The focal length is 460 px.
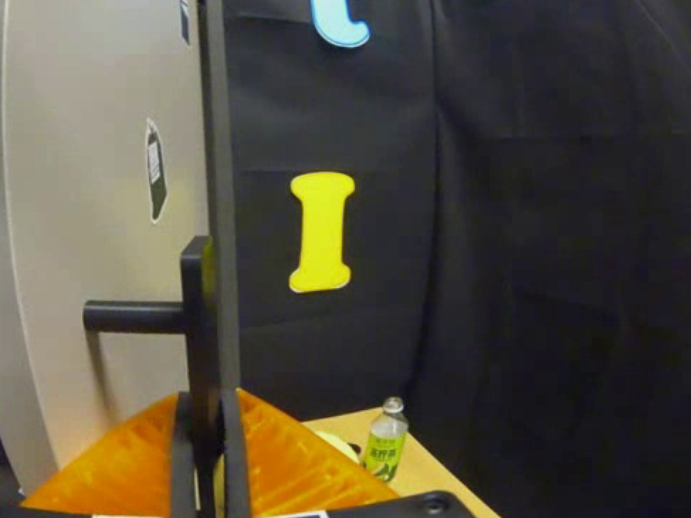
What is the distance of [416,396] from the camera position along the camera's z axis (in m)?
1.35

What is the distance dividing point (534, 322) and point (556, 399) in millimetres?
217

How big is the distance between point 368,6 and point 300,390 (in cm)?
111.8

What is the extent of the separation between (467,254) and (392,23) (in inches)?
26.98

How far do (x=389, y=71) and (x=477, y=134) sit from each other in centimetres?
27.6

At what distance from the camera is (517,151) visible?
3.243ft

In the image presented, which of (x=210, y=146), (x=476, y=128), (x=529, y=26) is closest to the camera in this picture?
(x=210, y=146)

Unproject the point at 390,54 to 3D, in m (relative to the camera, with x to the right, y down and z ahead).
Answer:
(0.140, -0.560, 1.046)

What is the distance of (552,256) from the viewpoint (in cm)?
95.9

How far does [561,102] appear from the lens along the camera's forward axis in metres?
0.85

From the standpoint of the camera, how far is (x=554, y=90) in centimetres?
85.7

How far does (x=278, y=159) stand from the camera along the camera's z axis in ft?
3.22

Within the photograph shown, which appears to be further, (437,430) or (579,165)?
(437,430)

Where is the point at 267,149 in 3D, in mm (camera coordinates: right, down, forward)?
(-163, -269, 966)

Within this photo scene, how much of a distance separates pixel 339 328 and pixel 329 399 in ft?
0.79

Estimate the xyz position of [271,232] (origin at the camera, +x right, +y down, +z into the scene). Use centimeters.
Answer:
(-16.2, -6.8, 101.7)

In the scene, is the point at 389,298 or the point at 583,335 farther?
the point at 389,298

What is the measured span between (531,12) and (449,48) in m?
0.29

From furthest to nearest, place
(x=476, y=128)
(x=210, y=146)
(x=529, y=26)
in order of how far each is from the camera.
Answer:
(x=476, y=128) → (x=529, y=26) → (x=210, y=146)

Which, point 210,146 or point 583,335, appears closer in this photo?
point 210,146

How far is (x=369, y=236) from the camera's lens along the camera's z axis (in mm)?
1126

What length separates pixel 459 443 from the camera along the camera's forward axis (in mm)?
1219

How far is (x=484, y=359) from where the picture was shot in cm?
115.7
